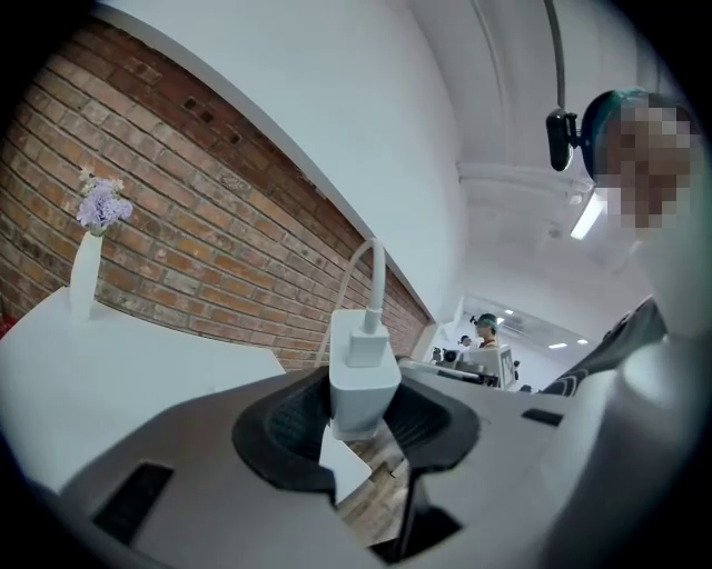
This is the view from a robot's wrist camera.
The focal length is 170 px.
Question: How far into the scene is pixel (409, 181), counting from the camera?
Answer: 85 centimetres

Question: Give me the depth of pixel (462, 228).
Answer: 209 centimetres

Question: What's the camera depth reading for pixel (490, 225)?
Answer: 215 centimetres

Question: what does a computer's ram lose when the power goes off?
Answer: the data stored in it

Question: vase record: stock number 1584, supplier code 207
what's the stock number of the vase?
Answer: the vase's stock number is 1584.

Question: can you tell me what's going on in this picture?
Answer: a gripper is holding a white plug with a cable attached, in a bright room with a brick wall, a vase of flowers and a few people around.

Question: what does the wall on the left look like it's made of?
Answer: reddish-brown bricks

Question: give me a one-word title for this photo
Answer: gripping

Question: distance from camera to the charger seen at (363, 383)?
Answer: 7 centimetres

